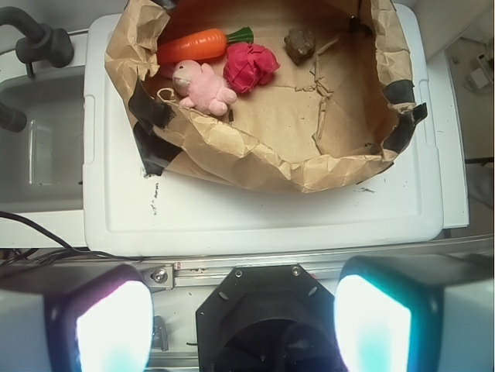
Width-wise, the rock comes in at 35 millimeters.
